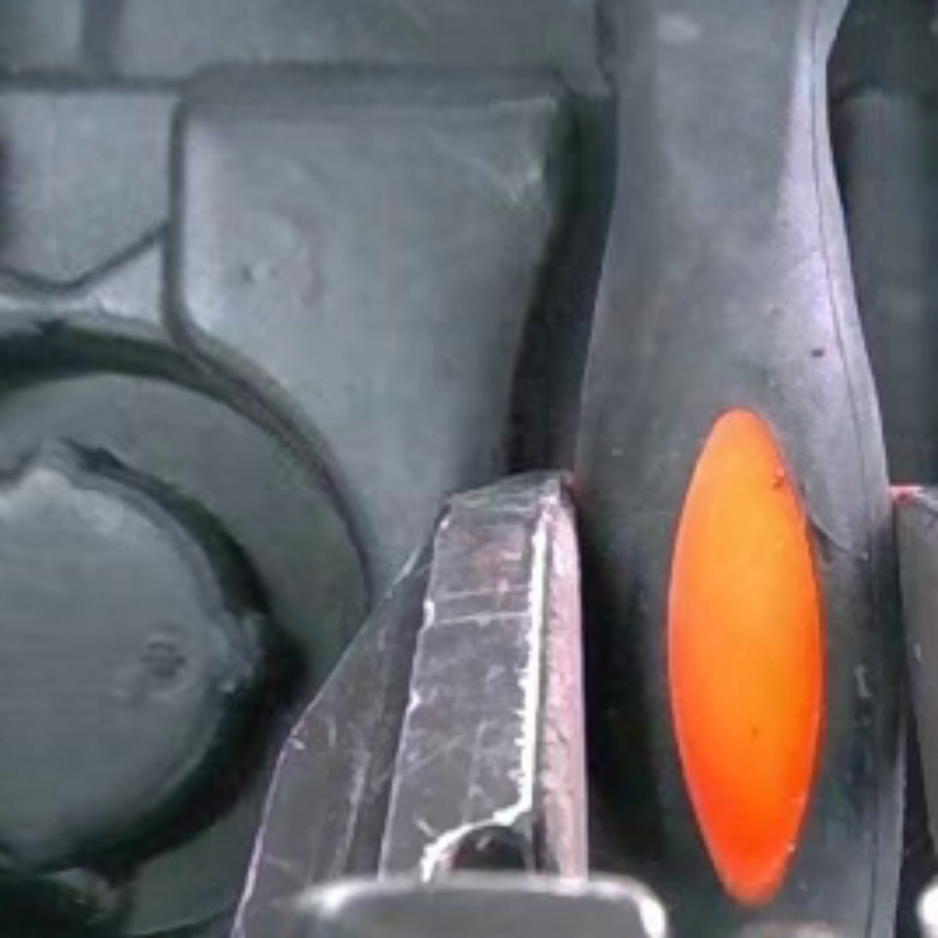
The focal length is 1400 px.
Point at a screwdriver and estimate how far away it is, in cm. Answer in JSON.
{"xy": [733, 491], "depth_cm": 9.0}
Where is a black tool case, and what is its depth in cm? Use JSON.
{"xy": [78, 173], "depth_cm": 11.9}
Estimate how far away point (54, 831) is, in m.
0.10
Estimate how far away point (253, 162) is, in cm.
11.4
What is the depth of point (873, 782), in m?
0.09
